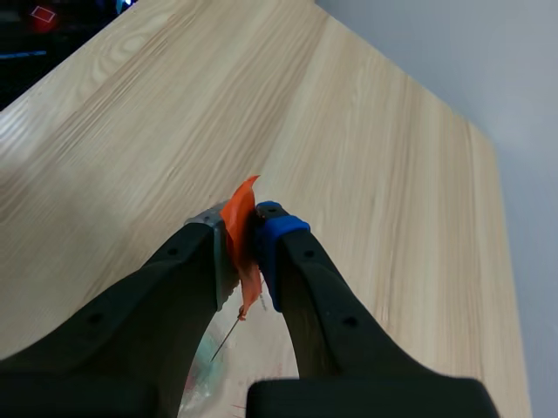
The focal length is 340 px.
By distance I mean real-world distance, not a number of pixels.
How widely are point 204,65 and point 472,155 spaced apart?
0.468 meters

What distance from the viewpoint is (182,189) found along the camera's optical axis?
299mm

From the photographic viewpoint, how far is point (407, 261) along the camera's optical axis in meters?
0.394

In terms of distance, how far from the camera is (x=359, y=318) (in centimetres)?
6.6

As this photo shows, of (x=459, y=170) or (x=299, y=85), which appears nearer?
(x=299, y=85)

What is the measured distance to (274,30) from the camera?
46.6cm

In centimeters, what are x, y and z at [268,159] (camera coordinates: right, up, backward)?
(-1.7, 5.0, -36.0)

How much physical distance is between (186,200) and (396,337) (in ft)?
0.799

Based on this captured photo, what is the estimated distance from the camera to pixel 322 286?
75 millimetres

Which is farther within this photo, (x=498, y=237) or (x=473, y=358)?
(x=498, y=237)

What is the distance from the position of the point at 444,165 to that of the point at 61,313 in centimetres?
51.5

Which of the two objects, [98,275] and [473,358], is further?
[473,358]

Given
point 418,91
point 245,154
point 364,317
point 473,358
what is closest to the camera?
point 364,317

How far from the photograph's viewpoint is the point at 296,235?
10.1 centimetres

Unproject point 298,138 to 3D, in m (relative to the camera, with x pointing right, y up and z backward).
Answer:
(0.017, 0.080, -0.396)

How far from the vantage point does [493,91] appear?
2.004 ft

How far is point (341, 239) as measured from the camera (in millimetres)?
360

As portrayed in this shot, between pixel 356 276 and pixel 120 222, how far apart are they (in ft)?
0.740

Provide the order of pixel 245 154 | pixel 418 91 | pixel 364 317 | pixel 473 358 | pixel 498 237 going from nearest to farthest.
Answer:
1. pixel 364 317
2. pixel 245 154
3. pixel 473 358
4. pixel 498 237
5. pixel 418 91

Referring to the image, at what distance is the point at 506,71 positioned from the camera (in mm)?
586

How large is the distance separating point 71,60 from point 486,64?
0.643m

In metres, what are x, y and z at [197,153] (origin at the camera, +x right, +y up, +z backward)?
(-0.082, 0.050, -0.322)

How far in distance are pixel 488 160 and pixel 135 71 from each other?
1.910 feet
